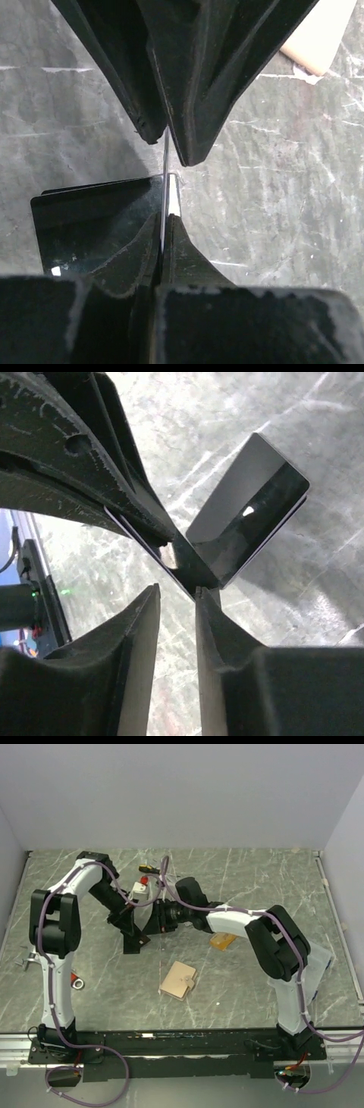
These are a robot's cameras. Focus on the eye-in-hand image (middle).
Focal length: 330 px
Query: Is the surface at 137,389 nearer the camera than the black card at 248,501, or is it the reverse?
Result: The black card at 248,501.
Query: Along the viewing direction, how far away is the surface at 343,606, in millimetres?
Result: 164 mm.
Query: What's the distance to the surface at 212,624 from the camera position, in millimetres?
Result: 97 mm.
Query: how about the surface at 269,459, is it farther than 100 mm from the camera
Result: Yes.
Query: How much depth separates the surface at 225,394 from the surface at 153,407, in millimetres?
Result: 58 mm.
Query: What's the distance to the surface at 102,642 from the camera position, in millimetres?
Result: 84 mm.
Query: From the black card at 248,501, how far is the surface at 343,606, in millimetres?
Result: 82 mm.
